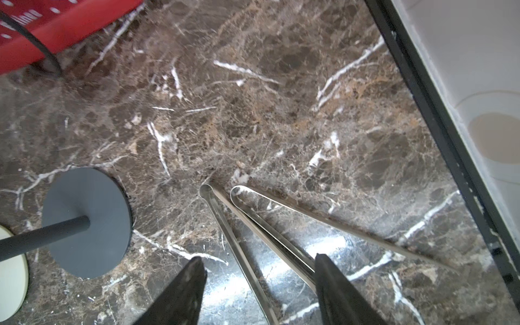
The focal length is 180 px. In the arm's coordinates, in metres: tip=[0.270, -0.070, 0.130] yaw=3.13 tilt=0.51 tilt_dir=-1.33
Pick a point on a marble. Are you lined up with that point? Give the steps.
Marble: pixel (260, 94)
Going straight down, the gripper lands at: (274, 210)
Offset right in the image ≈ -0.016 m
Offset up in the image ≈ 0.128 m
Image right, in the arm's axes = (cos(yaw), sin(yaw)) = (cos(3.13), sin(3.13)) = (-1.000, 0.012)
Image up, in the arm's axes = (-sin(yaw), cos(yaw)) = (-0.012, -1.000)
Move = offset right × image right + offset up × image up = -0.016 × (-1.000, 0.012) + 0.128 × (-0.012, -1.000) = (0.014, -0.128) m
Target = tip + move = (0.270, -0.070) + (0.014, -0.128) = (0.284, -0.198) m
Length of the move = √(0.014² + (-0.128)²) = 0.129 m
Lined up (within 0.02 m)? 0.129 ≥ 0.02, so no
